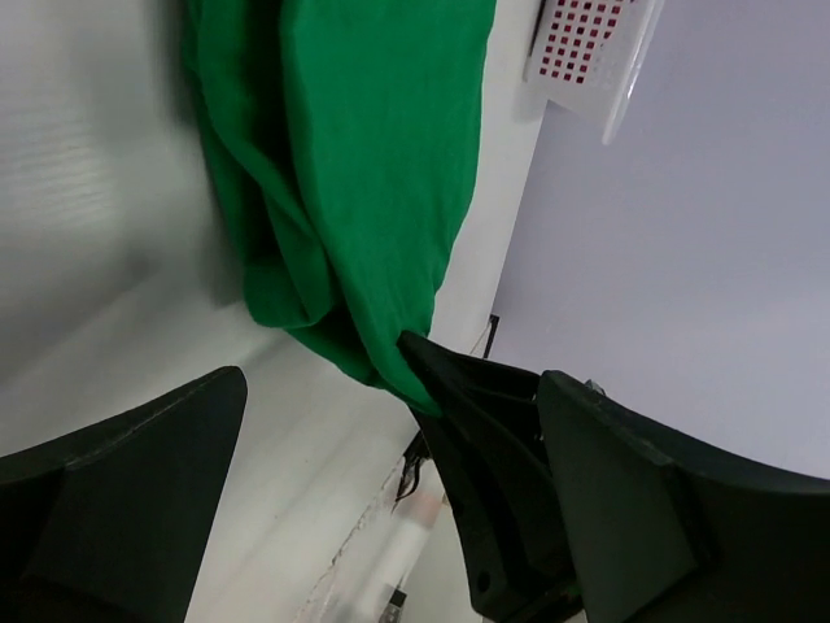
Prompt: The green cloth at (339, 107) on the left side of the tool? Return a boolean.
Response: true

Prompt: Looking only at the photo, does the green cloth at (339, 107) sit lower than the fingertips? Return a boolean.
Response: false

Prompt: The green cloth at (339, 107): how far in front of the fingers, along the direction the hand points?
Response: about 8.7 cm

